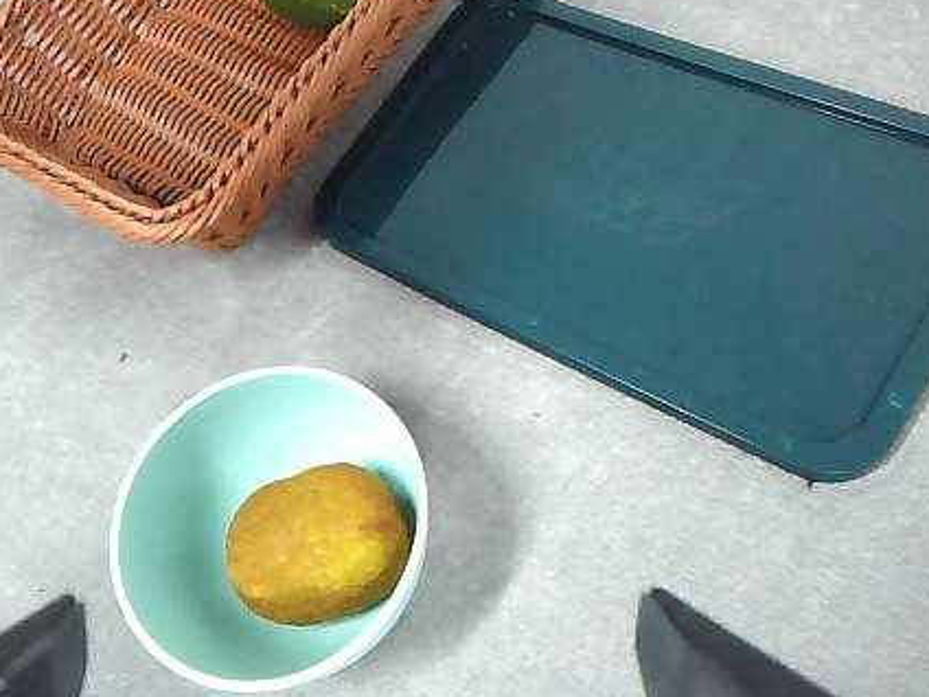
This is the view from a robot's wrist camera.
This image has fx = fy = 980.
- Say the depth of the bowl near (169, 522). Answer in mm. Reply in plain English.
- The z-distance from the camera to the bowl near (169, 522) is 383 mm.
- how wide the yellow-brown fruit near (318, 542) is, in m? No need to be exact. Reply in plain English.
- The width of the yellow-brown fruit near (318, 542) is 0.07 m.
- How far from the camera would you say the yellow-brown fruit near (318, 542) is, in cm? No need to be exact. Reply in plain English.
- The distance between the lens and the yellow-brown fruit near (318, 542) is 35 cm.
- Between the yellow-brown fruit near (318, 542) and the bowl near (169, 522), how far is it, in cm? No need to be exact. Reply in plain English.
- A straight line from the bowl near (169, 522) to the yellow-brown fruit near (318, 542) would be 7 cm long.
